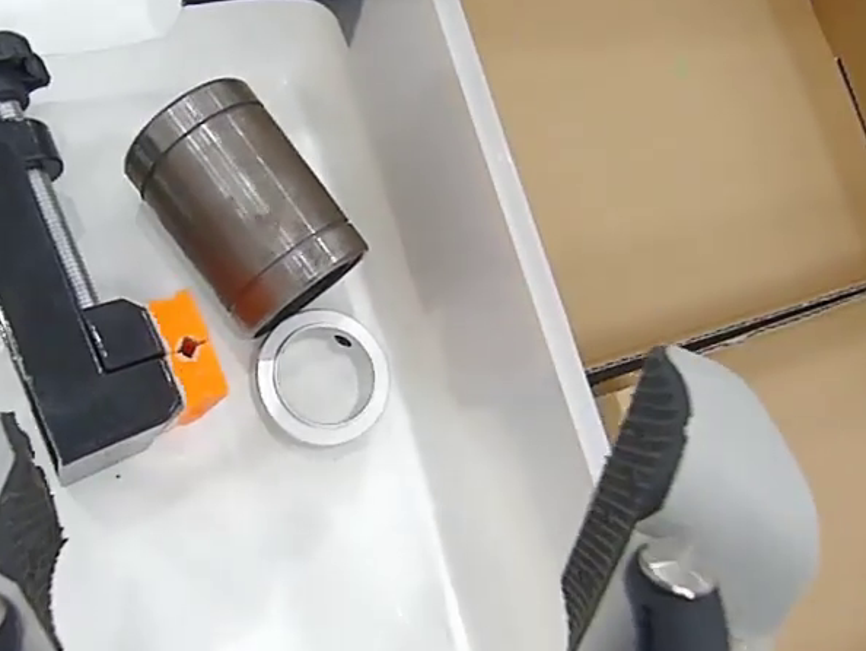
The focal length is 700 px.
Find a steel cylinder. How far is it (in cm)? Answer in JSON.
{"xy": [231, 190], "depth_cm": 21.9}
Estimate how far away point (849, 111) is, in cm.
39.2
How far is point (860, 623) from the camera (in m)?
0.327
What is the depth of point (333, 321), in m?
0.263
